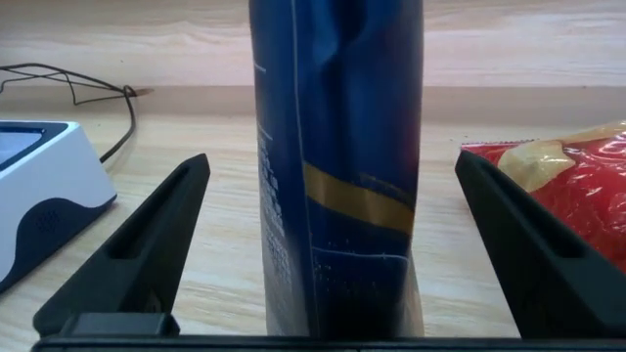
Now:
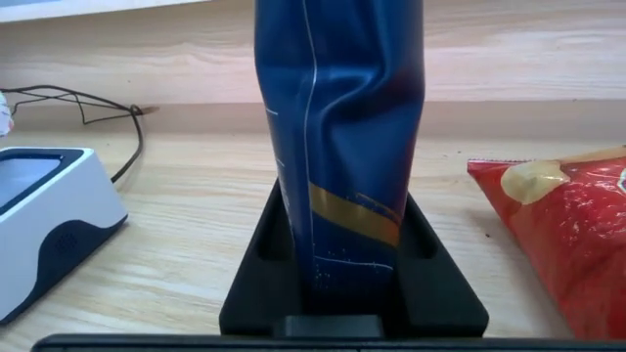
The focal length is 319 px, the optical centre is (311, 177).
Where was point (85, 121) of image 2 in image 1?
[76, 102]
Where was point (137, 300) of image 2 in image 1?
hidden
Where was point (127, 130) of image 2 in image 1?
[119, 111]
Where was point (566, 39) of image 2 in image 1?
[579, 22]
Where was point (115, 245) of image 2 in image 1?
[104, 226]
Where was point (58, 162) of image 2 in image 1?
[39, 136]
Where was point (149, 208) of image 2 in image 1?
[140, 189]
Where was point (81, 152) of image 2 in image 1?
[65, 125]
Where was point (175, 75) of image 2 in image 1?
[170, 56]
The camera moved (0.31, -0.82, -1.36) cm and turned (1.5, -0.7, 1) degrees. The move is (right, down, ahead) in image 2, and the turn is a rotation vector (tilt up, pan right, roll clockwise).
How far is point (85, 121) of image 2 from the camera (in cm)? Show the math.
In image 1: (76, 102)
Lens distortion: small
With the camera's turn undone = (76, 102) rotated by (-1.5, 0.7, -1) degrees = (82, 115)
Parallax in y = 115 - 121 = -6 px, too small to triangulate
Depth ~ 54.2 cm
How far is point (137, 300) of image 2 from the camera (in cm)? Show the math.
In image 1: hidden, so can't triangulate
Depth ~ 20.1 cm
